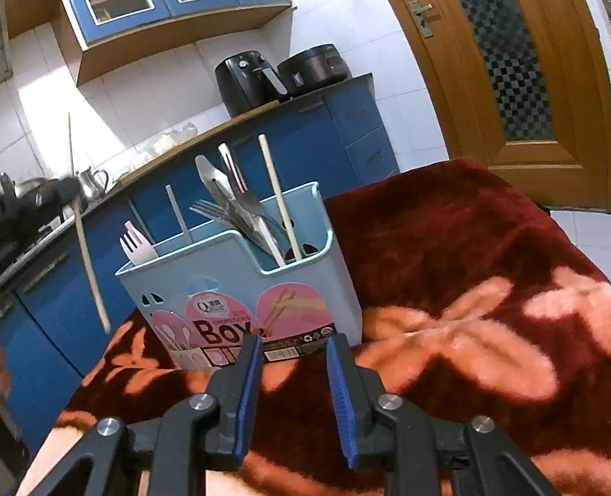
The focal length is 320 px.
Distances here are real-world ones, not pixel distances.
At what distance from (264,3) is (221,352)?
1569 millimetres

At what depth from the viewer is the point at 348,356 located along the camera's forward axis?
103 millimetres

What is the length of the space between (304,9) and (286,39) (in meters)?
0.224

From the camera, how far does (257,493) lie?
0.137 meters

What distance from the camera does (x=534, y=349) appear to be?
0.468 ft

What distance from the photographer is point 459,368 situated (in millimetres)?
160

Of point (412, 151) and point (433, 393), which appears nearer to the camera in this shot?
point (433, 393)

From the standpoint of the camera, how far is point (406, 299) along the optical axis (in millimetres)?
256

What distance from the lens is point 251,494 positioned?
0.137 meters

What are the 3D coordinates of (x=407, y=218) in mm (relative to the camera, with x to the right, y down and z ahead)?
(118, -35, 347)

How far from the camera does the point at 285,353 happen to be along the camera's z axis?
233 millimetres

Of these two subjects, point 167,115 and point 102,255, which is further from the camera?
point 167,115

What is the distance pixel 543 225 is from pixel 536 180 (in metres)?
1.226

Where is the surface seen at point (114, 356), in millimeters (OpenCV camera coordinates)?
(-271, 152, 366)

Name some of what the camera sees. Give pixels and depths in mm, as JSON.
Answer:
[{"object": "white plastic fork", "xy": [135, 244], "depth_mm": 283}, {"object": "light blue utensil box", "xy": [250, 287], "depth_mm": 211}]

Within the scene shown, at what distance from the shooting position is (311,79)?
127.8cm

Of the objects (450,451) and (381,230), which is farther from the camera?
(381,230)

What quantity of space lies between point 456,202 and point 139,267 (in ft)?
1.066
